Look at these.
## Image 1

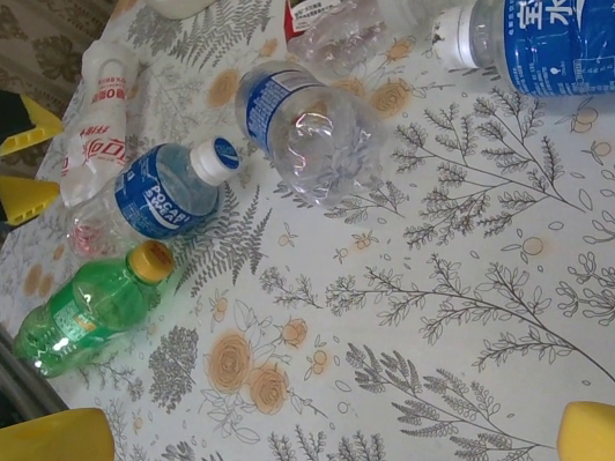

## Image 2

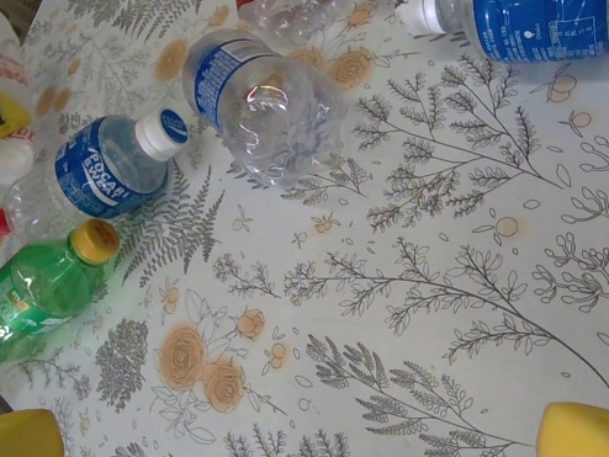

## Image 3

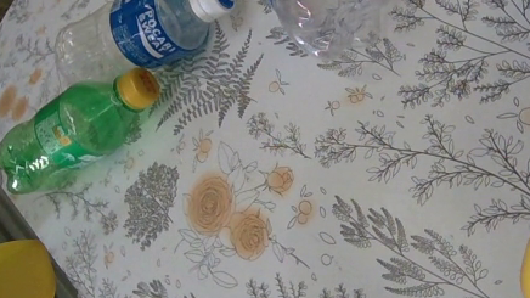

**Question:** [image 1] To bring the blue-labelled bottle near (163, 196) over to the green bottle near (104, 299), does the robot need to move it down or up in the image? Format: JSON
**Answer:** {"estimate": "down"}

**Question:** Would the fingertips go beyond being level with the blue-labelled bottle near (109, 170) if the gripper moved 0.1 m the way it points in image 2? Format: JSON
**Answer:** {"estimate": false}

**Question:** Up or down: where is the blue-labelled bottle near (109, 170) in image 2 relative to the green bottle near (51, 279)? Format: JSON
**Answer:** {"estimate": "up"}

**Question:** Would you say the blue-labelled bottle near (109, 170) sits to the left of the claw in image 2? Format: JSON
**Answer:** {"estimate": true}

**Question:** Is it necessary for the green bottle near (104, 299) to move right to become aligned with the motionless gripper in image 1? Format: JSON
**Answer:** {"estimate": true}

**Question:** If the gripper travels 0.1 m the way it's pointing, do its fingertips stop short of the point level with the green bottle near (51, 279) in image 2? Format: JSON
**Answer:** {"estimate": true}

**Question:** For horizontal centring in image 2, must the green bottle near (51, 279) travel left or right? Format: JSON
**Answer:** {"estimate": "right"}

